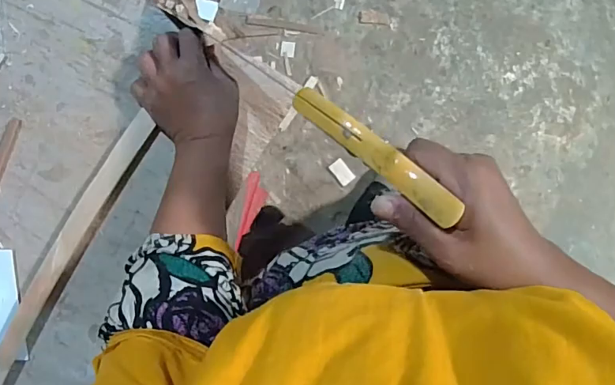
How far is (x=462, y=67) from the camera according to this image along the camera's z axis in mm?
1259

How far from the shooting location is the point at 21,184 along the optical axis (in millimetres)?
482

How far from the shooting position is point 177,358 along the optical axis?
0.976 feet

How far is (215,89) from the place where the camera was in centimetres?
45.7

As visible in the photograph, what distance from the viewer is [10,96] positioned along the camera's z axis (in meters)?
0.474

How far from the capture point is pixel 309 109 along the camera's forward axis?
334 millimetres

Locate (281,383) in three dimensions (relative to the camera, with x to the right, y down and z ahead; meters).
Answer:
(-0.012, 0.090, 0.218)

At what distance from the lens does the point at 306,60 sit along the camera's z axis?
1.225 m

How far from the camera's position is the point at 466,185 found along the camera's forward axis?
0.915 ft

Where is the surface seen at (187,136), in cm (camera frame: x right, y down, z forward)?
(-11.4, -5.6, 45.8)

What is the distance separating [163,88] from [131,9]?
12.2 cm

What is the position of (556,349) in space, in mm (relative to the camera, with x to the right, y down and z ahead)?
(127, 72, 213)

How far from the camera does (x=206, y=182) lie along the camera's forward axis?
0.432 m
